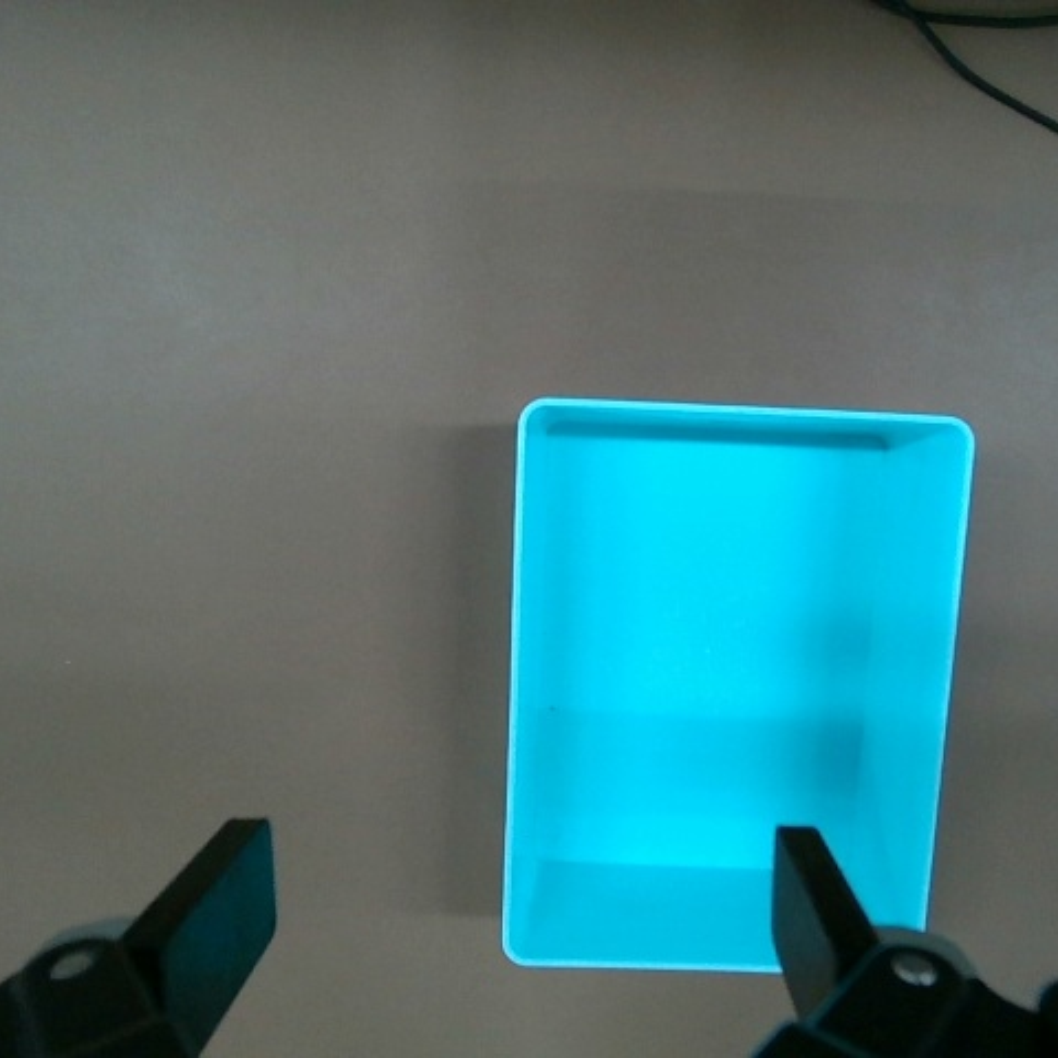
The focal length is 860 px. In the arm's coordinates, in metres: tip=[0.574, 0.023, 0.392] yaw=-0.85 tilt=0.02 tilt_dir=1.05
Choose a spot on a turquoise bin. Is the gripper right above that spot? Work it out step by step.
Turquoise bin: at (737, 574)
Where the gripper would land: (569, 565)
Error right in the picture ≈ 0.110 m
Error up in the picture ≈ -0.006 m
Picture right, in the arm's axes = (cos(yaw), sin(yaw)) = (cos(-0.85), sin(-0.85)) = (0.660, -0.751)
Picture up, in the arm's axes = (-sin(yaw), cos(yaw)) = (0.751, 0.660)
Move = error right × picture right + error up × picture up = 0.110 × (0.660, -0.751) + (-0.006) × (0.751, 0.660) = (0.068, -0.087) m
Goal = tip + move = (0.574, 0.023) + (0.068, -0.087) = (0.642, -0.064) m
Distance to move = √(0.068² + (-0.087)²) = 0.110 m
Lined up (within 0.02 m)? 0.110 ≥ 0.02, so no
